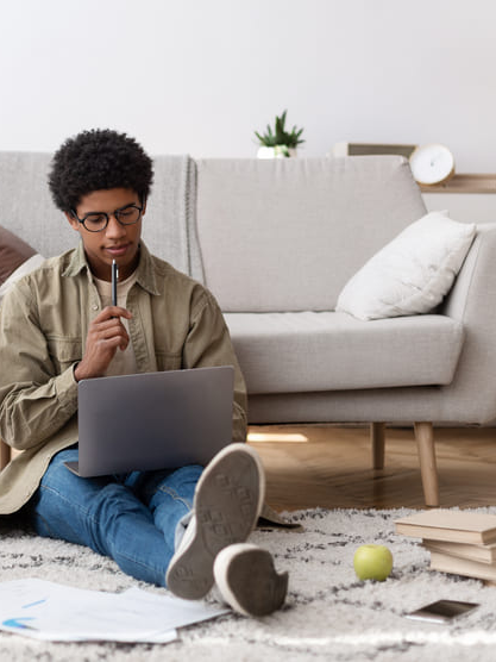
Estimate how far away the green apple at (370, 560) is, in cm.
181.2
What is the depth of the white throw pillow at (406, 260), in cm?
261.3
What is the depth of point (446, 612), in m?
1.615
